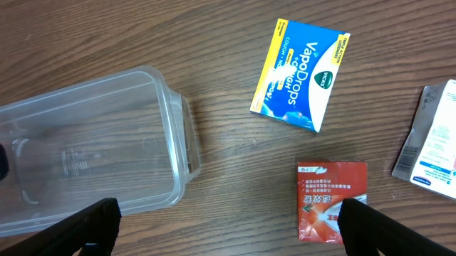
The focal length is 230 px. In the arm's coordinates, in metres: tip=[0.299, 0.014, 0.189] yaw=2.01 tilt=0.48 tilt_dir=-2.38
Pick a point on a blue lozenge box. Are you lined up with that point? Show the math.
Blue lozenge box: at (308, 47)
Where the gripper would land: (252, 158)
Error right in the image ≈ 0.064 m
Error up in the image ≈ 0.128 m
Image right, in the arm's axes = (cos(yaw), sin(yaw)) = (cos(2.01), sin(2.01)) = (-0.425, 0.905)
Image up, in the arm's axes = (-sin(yaw), cos(yaw)) = (-0.905, -0.425)
Move = error right · image right + error up · image up = 0.064 · (-0.425, 0.905) + 0.128 · (-0.905, -0.425) = (-0.143, 0.004) m
Target = tip + move = (0.299, 0.014) + (-0.143, 0.004) = (0.156, 0.018) m
Distance to move = √((-0.143)² + 0.004²) = 0.143 m
Lined up (within 0.02 m)? 0.143 ≥ 0.02, so no
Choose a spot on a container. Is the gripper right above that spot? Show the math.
Container: at (98, 141)
Where the gripper would land: (252, 158)
Error right in the image ≈ -0.223 m
Error up in the image ≈ 0.019 m
Image right, in the arm's axes = (cos(yaw), sin(yaw)) = (cos(2.01), sin(2.01)) = (-0.425, 0.905)
Image up, in the arm's axes = (-sin(yaw), cos(yaw)) = (-0.905, -0.425)
Move = error right · image right + error up · image up = -0.223 · (-0.425, 0.905) + 0.019 · (-0.905, -0.425) = (0.078, -0.210) m
Target = tip + move = (0.299, 0.014) + (0.078, -0.210) = (0.377, -0.196) m
Distance to move = √(0.078² + (-0.210)²) = 0.224 m
Lined up (within 0.02 m)? 0.224 ≥ 0.02, so no
